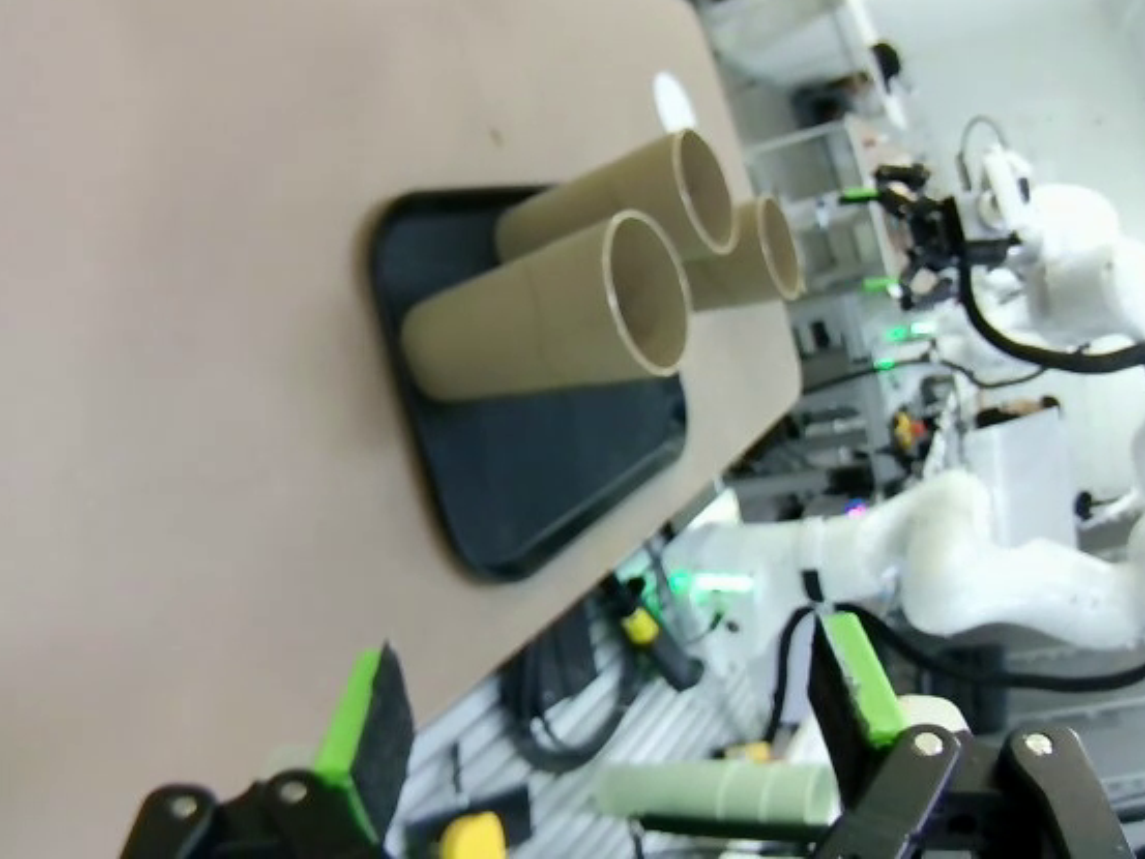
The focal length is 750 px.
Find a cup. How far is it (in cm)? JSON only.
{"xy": [584, 311], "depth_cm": 35.6}
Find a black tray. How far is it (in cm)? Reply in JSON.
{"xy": [526, 470], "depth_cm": 52.2}
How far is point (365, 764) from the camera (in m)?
0.098
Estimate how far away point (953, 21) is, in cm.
350.1
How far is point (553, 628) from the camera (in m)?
0.718
